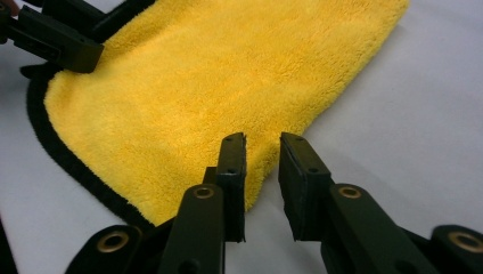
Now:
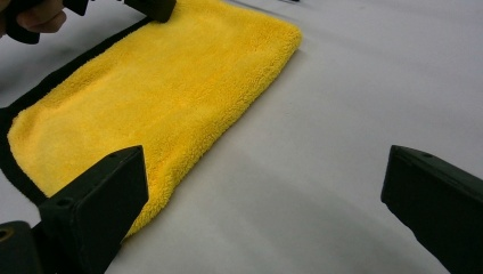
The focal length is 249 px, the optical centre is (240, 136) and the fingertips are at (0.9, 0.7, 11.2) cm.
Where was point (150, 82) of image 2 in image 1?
[217, 49]
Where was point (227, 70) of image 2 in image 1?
[317, 41]
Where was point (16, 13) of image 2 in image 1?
out of view
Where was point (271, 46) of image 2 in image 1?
[371, 15]
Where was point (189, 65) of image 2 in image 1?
[266, 31]
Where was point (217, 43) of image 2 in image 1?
[298, 7]
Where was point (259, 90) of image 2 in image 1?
[358, 70]
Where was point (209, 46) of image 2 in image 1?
[288, 9]
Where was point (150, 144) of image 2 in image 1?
[233, 127]
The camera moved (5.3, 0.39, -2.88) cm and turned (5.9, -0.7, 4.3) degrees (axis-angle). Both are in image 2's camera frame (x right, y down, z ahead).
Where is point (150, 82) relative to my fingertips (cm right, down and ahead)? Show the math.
Match in image 1: (217, 49)
Lens distortion: small
With the camera's turn undone = (217, 49) rotated by (-5.9, 0.7, -4.3) degrees = (215, 79)
Disparity in x = 215 - 150 = 65 px
Pixels from centre = 215 - 240 = -25 px
Depth = (focal length × move right - pixels from centre × move ahead) / disparity = (249 × 5.3 - (-25) × (-2.88)) / 65 = (1319.7 - 72) / 65 = 1247.7 / 65 = 19.2 cm
Right of the camera = (x - centre x) × depth / focal length = (150 - 240) × 19.2 / 249 = -6.9 cm
Down from the camera = (y - centre y) × depth / focal length = (82 - 136) × 19.2 / 249 = -4.2 cm
Offset = (right, down, depth) - fingertips = (-6.9, -4.2, 19.2) - (0.9, 0.7, 11.2) = (-7.8, -4.9, 8.0) cm
Would closing now pinch that exact spot? no
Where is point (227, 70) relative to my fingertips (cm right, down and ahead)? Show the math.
Match in image 1: (317, 41)
Lens distortion: small
With the camera's turn undone = (317, 41) rotated by (-5.9, 0.7, -4.3) degrees = (311, 64)
Disparity in x = 311 - 227 = 84 px
Pixels from centre = 311 - 240 = 71 px
Depth = (focal length × move right - pixels from centre × move ahead) / disparity = (249 × 5.3 - 71 × (-2.88)) / 84 = (1319.7 - (-204.48)) / 84 = 1524.18 / 84 = 18.1 cm
Right of the camera = (x - centre x) × depth / focal length = (227 - 240) × 18.1 / 249 = -0.9 cm
Down from the camera = (y - centre y) × depth / focal length = (70 - 136) × 18.1 / 249 = -4.8 cm
Offset = (right, down, depth) - fingertips = (-0.9, -4.8, 18.1) - (0.9, 0.7, 11.2) = (-1.8, -5.5, 6.9) cm
Would closing now pinch that exact spot? no
